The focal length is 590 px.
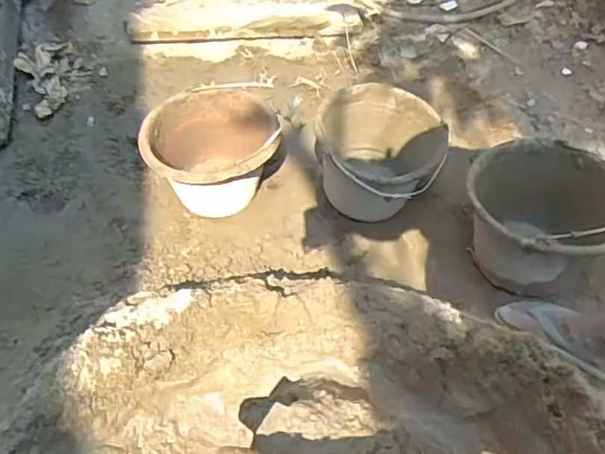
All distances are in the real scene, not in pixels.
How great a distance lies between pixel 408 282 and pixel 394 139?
13.69 inches

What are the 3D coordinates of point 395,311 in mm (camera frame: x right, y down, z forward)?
(142, 130, 899)

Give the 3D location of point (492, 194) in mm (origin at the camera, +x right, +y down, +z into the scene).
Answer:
(398, -67, 1231)

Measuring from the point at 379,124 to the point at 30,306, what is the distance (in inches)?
34.59

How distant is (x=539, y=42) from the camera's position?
72.57 inches

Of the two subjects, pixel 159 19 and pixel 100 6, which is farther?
pixel 100 6

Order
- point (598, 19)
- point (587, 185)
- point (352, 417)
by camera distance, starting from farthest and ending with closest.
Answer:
point (598, 19) > point (587, 185) > point (352, 417)

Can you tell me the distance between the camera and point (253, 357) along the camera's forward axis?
0.910 metres

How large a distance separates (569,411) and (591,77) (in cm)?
126.4

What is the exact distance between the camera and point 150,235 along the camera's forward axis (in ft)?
4.580

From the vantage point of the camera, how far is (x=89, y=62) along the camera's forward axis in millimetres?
1946

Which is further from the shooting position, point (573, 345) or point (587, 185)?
point (587, 185)

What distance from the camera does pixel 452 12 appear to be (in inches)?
79.53

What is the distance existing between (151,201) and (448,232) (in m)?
0.738

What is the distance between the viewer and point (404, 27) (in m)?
2.013

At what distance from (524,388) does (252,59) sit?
4.638 feet

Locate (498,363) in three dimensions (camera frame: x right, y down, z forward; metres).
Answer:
(0.267, 0.186, 0.804)

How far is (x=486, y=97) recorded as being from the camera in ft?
5.577

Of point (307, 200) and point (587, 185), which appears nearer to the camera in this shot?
point (587, 185)

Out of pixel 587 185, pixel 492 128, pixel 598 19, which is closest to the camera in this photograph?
pixel 587 185

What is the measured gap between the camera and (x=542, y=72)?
5.690 feet

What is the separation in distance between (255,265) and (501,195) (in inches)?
21.49

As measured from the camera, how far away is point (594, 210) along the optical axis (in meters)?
1.255
